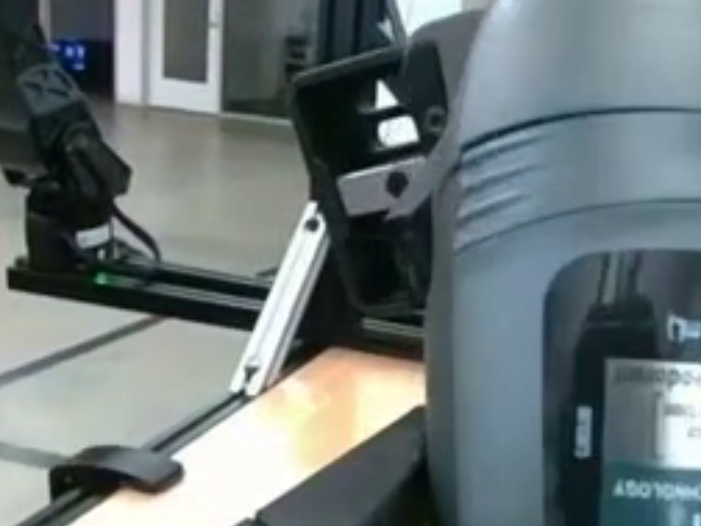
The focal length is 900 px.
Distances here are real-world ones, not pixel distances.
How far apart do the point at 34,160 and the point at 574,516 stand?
2.263 feet

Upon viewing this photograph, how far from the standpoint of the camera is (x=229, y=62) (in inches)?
198.58

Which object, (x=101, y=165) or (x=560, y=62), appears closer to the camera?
(x=560, y=62)

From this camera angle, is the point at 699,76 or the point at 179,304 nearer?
the point at 699,76

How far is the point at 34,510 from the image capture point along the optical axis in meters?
0.490

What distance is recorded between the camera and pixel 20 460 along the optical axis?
7.869 feet

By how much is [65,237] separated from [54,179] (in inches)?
2.10

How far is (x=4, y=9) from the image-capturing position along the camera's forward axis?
689 mm

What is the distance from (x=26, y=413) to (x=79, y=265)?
6.614 ft

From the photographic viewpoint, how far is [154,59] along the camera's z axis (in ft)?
16.761

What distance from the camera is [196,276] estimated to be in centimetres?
78.7

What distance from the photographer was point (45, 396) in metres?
2.765

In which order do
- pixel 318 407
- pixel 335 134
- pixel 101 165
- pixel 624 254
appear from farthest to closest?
pixel 101 165 > pixel 318 407 > pixel 335 134 > pixel 624 254

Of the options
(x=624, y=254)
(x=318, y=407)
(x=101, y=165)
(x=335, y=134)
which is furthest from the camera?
(x=101, y=165)

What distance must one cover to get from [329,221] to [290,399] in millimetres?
412

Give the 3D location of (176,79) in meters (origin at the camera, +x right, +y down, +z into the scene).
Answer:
(-0.892, -0.980, 5.129)

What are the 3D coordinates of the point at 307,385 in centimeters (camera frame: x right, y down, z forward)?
(-2.6, 8.3, 62.3)

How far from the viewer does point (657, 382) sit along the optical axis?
2.88 inches

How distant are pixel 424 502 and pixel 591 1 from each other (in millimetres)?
56

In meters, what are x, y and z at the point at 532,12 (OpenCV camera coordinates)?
(0.020, -0.028, 0.098)

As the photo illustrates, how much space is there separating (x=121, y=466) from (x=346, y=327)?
0.242m

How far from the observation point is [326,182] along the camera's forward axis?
20.2 centimetres

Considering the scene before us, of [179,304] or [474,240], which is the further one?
[179,304]
